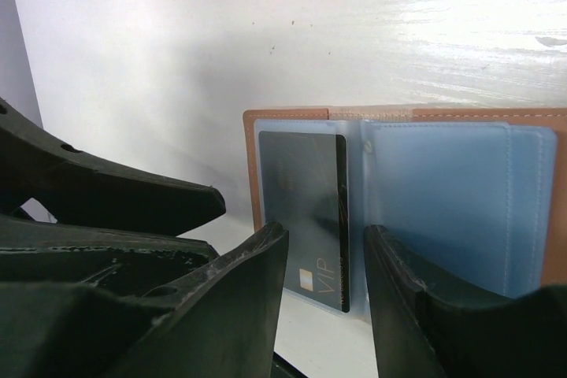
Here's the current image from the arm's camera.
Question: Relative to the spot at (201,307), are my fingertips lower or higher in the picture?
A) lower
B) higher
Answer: B

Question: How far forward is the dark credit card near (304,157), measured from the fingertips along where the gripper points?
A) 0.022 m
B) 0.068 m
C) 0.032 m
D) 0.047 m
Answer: C

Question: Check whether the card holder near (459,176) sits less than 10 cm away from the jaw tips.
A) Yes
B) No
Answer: A

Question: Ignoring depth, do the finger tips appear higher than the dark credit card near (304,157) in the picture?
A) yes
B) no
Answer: B

